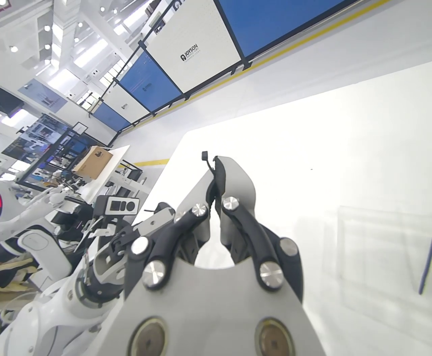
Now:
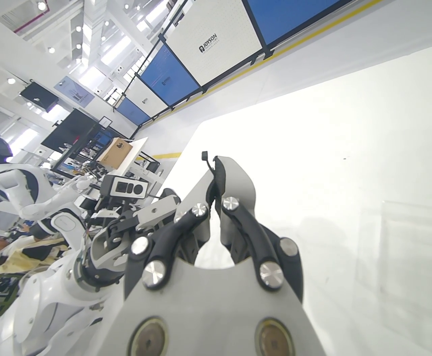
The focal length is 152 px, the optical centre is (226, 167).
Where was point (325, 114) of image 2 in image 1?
[296, 131]
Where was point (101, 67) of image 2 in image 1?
[74, 69]
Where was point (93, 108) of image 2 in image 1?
[65, 113]
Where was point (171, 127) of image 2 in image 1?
[153, 133]
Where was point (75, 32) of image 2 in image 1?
[43, 32]
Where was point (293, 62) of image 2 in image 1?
[271, 74]
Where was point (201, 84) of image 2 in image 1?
[183, 91]
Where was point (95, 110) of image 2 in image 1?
[68, 115]
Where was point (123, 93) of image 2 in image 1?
[100, 98]
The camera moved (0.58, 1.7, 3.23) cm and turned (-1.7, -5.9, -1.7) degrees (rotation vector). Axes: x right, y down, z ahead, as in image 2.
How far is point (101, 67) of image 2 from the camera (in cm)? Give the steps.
Same point in image 1: (74, 69)
Lens distortion: small
With the camera's turn undone = (74, 69) rotated by (1.7, 5.9, 1.7) degrees = (103, 68)
Shift in x = 103 - 101 = 2 px, too small to triangulate
Estimated depth: about 419.8 cm
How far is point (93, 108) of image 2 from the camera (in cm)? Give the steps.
Same point in image 1: (65, 113)
Lens distortion: small
With the camera's turn undone = (65, 113) rotated by (1.7, 5.9, 1.7) degrees = (95, 109)
Shift in x = 95 - 93 = 2 px, too small to triangulate
Estimated depth: about 403.1 cm
